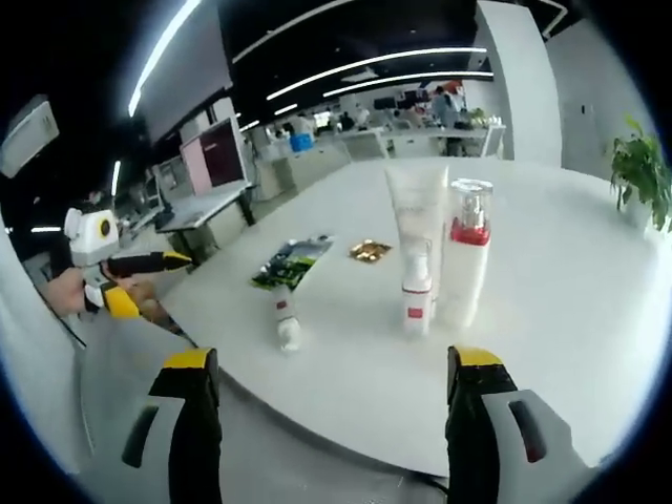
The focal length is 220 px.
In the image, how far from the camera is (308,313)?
31.7 centimetres

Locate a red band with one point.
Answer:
(469,236)

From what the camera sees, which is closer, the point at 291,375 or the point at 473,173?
the point at 291,375

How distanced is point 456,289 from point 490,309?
0.093 meters

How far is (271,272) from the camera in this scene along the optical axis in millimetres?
432

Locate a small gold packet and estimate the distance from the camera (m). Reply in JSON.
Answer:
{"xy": [370, 250], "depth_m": 0.415}

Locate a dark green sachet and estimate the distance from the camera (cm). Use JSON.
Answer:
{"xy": [289, 265], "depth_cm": 43.8}

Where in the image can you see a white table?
[567, 315]

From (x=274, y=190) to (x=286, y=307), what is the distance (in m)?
3.830

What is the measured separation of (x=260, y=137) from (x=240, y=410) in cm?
544.6

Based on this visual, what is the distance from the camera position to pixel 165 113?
1.717ft

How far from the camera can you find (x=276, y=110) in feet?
14.663

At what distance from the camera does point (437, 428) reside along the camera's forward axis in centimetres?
13.9

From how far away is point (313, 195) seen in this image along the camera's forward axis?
2.705 feet

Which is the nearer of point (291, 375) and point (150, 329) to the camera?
point (291, 375)

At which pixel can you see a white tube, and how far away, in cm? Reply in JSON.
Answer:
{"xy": [416, 215], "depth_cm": 19.2}

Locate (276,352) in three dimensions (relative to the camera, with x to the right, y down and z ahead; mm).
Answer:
(-73, 131, 267)

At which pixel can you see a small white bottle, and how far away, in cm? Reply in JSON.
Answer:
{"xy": [417, 299], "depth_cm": 19.5}

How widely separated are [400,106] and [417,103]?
1.312 feet

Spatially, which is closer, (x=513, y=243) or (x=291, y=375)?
(x=291, y=375)

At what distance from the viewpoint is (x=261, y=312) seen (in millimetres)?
341

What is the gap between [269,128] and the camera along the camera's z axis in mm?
4600

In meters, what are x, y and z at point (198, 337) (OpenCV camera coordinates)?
(-0.232, 0.147, 0.317)
